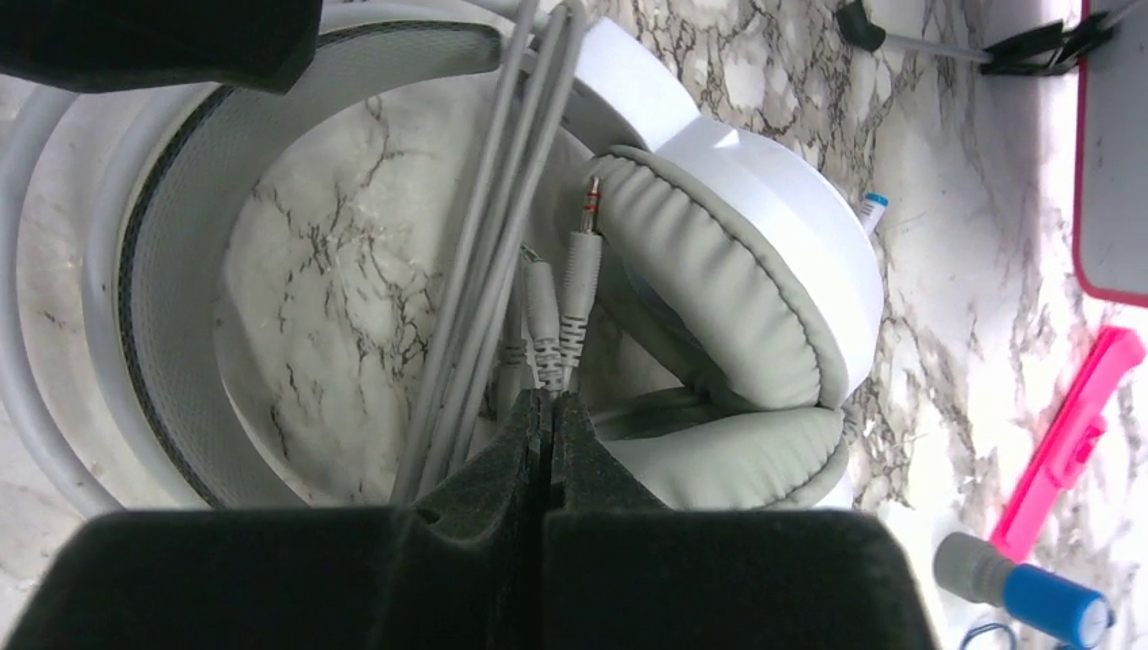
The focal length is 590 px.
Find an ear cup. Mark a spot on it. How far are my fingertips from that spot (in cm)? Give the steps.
Where the fingertips would meet: at (556, 403), depth ~ 14.9 cm
Ear cup: at (752, 351), depth ~ 13.3 cm
Ahead = object depth - fingertip depth = 13.3 - 14.9 = -1.6 cm
Right of the fingertips ~ 4.5 cm
Down from the fingertips ~ -1.4 cm
Total distance = sqrt(ahead**2 + right**2 + down**2) = sqrt((-1.6)**2 + 4.5**2 + (-1.4)**2) = 5.0 cm
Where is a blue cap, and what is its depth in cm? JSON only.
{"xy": [1049, 603], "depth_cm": 26.6}
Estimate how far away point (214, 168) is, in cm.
14.3
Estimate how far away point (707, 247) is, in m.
0.13
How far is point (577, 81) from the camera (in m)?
0.14
